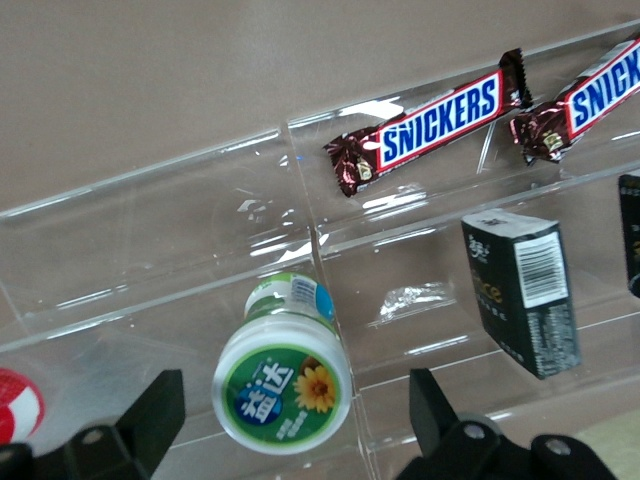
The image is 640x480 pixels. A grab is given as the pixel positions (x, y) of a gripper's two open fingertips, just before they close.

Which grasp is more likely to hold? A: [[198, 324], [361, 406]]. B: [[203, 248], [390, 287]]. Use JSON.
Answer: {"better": "A", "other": "misses"}

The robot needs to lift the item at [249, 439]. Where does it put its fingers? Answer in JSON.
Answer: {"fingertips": [[202, 345], [369, 368]]}

